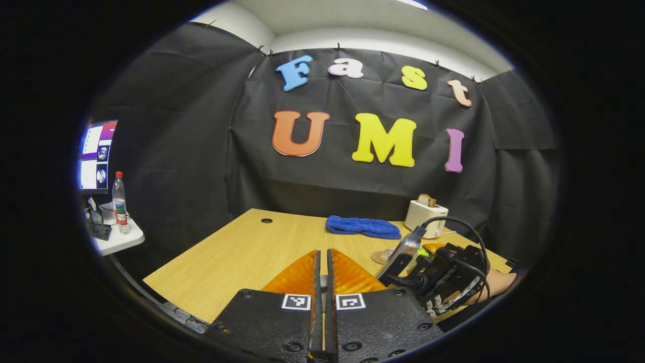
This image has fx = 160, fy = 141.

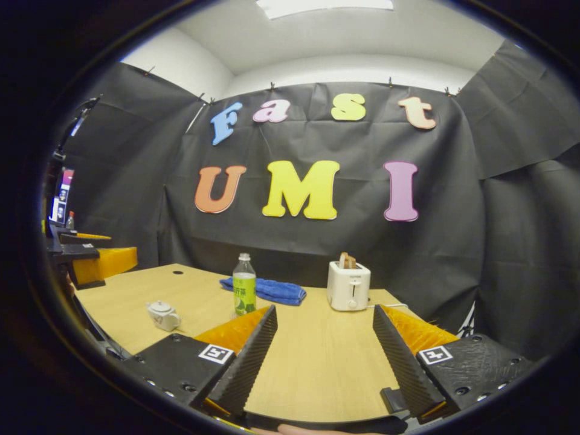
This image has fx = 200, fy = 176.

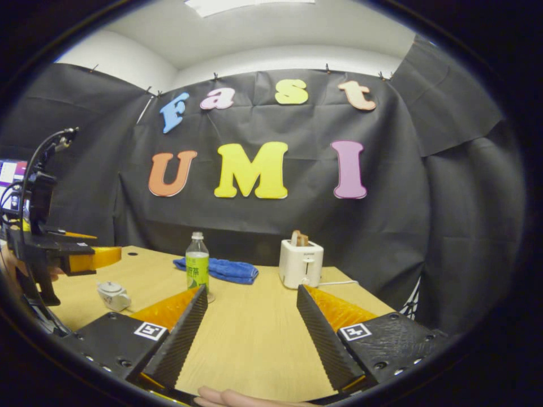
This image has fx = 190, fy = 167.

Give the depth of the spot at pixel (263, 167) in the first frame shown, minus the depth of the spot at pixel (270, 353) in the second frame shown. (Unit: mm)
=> 507 millimeters
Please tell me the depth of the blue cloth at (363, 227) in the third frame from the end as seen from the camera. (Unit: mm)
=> 633 millimeters
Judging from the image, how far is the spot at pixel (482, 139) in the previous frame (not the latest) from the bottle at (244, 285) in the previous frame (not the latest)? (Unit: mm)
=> 1183 millimeters
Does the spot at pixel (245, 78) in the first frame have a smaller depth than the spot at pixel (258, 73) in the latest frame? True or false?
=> true
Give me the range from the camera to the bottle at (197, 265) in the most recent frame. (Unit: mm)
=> 417 millimeters
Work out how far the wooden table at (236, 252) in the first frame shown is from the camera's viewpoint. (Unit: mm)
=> 380 millimeters
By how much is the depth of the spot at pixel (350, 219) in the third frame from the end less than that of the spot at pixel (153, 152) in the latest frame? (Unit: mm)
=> 327 millimeters
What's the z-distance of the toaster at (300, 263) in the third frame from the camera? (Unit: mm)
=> 545 millimeters
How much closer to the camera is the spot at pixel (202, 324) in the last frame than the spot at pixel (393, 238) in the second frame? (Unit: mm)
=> 438 millimeters
